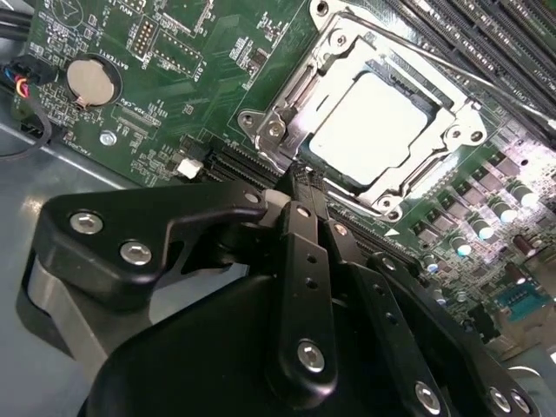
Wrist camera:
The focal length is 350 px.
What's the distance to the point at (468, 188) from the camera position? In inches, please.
6.8

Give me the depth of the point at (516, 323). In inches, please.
8.4

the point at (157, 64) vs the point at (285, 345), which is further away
point at (157, 64)

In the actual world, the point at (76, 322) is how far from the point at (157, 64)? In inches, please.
4.7

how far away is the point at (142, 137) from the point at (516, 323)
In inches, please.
9.7

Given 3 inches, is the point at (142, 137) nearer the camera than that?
no

